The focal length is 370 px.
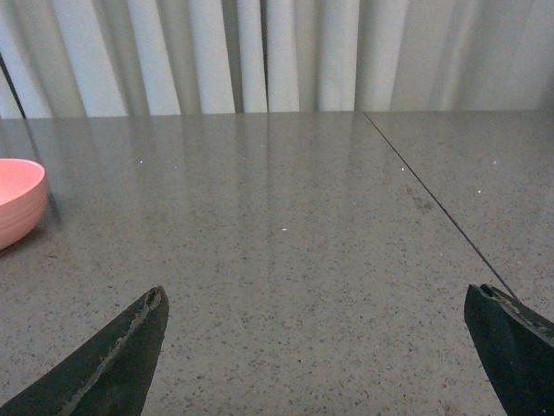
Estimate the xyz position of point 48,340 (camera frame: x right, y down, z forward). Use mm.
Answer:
(-152, 89, 240)

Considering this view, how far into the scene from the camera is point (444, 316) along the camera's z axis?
0.835 feet

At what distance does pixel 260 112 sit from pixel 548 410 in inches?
27.17

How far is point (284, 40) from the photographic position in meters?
0.66

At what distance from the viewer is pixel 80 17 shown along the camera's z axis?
64.3 centimetres

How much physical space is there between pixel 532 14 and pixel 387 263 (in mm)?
637

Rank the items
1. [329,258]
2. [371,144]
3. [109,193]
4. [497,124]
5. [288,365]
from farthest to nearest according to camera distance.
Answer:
[497,124], [371,144], [109,193], [329,258], [288,365]

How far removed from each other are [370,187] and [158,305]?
0.37 metres

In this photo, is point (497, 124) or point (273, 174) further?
point (497, 124)

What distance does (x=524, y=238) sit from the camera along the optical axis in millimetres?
336

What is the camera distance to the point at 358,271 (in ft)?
0.97

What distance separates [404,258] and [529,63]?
2.034ft

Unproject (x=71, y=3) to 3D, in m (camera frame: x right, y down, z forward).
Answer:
(-0.356, -0.355, 0.632)

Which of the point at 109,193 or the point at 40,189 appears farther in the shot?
the point at 109,193

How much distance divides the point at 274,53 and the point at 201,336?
56.9cm

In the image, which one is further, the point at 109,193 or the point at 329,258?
the point at 109,193

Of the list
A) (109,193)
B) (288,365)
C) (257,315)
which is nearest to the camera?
(288,365)

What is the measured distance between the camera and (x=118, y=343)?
7.4cm

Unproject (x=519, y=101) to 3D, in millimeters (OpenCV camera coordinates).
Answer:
(486, -213, 732)

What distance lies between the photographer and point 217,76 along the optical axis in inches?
27.17

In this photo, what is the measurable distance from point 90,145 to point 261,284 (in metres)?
0.44

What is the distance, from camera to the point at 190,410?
19.8cm

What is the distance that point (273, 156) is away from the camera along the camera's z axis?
52.3 centimetres
